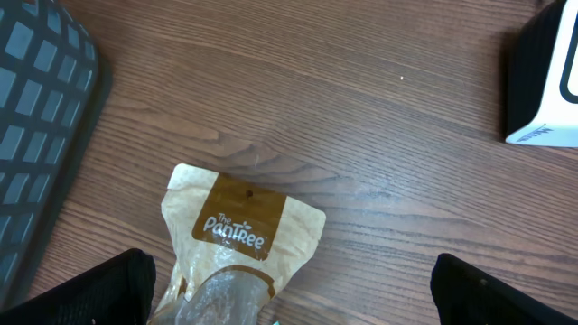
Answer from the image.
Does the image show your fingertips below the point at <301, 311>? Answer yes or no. no
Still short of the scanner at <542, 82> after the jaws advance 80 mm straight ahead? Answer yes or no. yes
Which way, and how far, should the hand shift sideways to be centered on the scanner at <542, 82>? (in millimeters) 207 right
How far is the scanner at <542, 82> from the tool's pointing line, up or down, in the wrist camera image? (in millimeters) 27 up
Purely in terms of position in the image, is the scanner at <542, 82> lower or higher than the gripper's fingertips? higher
